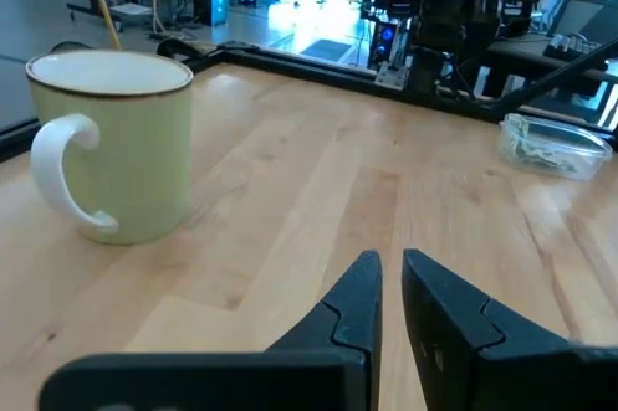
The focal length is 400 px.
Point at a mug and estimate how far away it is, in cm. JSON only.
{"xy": [112, 94], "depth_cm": 23.5}
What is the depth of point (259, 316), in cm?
27.0
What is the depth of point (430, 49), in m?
0.69
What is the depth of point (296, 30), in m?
5.16
